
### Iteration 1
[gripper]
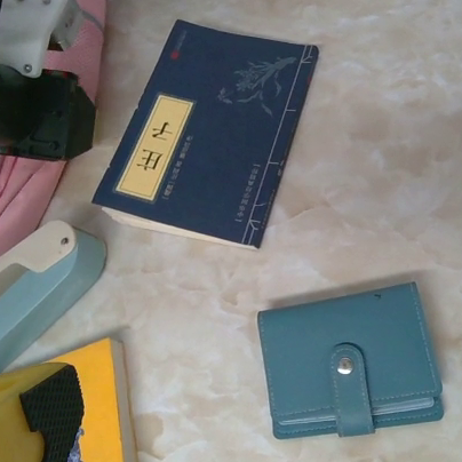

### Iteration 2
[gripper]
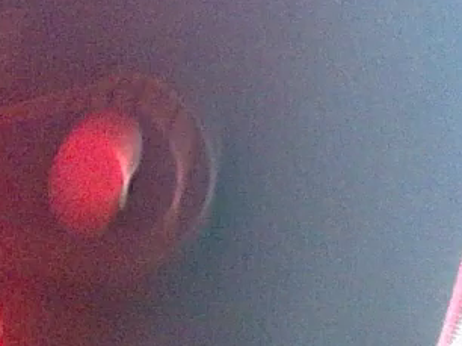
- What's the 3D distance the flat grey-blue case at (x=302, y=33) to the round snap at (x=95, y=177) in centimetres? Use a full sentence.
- The vector from the flat grey-blue case at (x=302, y=33) to the round snap at (x=95, y=177) has a length of 2.5 centimeters.
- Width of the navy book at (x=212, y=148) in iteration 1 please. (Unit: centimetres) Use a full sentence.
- The navy book at (x=212, y=148) in iteration 1 is approximately 13.6 centimeters in width.
